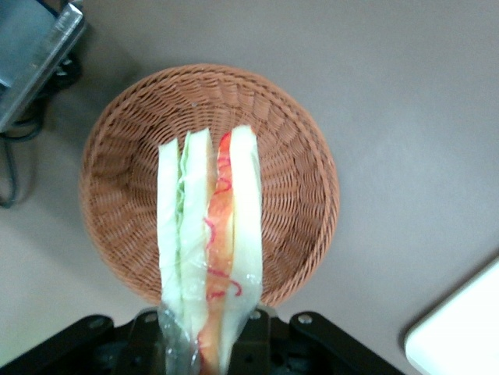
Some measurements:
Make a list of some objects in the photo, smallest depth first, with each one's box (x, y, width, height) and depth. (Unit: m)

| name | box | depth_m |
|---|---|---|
| brown wicker basket | [80, 64, 259, 242] | 0.366 |
| white rectangular object | [405, 258, 94, 117] | 0.410 |

